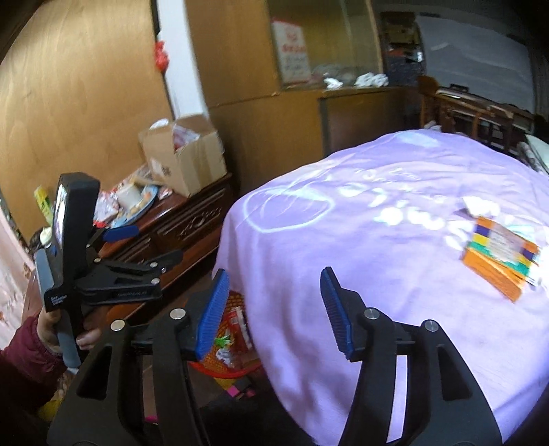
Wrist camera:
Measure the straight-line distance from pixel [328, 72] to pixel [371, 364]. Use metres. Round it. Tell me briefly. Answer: As the crow flies, pixel [328, 72] to pixel [371, 364] is 0.96m.
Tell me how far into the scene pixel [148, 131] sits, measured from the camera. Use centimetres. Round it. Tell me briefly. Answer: Relative to the camera, pixel [148, 131] sits at a depth of 68cm.
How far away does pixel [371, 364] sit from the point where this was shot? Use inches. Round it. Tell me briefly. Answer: Pixel [371, 364] appears at a camera distance of 2in.
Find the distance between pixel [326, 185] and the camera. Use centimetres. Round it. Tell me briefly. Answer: Pixel [326, 185] lies at roughly 36cm from the camera.
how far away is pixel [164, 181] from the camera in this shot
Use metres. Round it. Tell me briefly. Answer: Seen from the camera, pixel [164, 181] lies at a depth of 0.76m.
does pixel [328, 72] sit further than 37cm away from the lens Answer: yes
